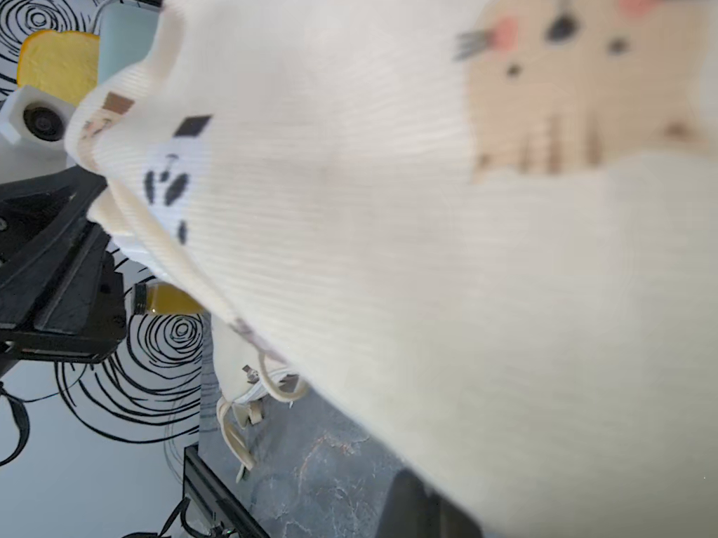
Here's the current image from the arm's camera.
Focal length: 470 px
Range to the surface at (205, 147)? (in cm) 12.1 cm
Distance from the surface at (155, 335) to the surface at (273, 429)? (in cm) 40.1 cm
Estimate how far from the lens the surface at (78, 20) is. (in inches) 31.7 in
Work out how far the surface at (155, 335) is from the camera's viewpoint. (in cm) 85.2 cm
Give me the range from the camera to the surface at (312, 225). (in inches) 3.5 in
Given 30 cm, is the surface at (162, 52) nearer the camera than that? yes
